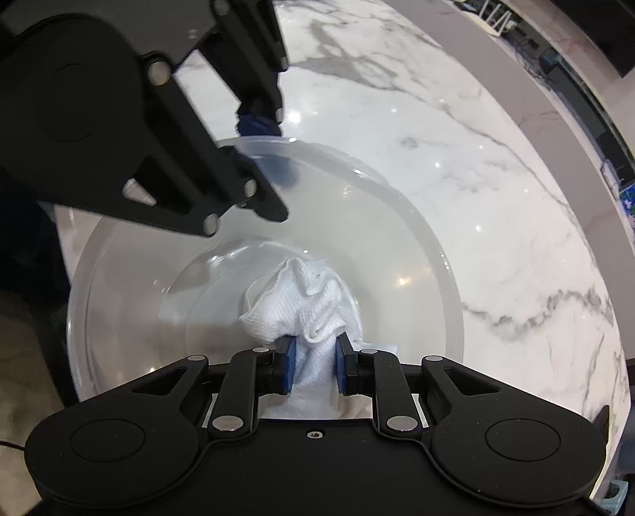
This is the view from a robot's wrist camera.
distance camera pixel (569,262)
(Unit: inches)
8.6 inches
For this image, is pixel (358,39) less than 5.4 inches away from the camera? Return a boolean.
False
Work out which of pixel (392,158) and pixel (277,333) is closer to the camera.
Pixel (277,333)
Is the camera more than 20 inches away from pixel (512,176)? Return a boolean.
False
whats closer to the camera pixel (300,290) or pixel (240,389)
Pixel (240,389)
What's the straight distance from pixel (392,158) over to pixel (358,39) (inches)?
6.0 inches
What is the Euclidean distance between pixel (569,262) and pixel (512,176) (inches)?
4.2 inches
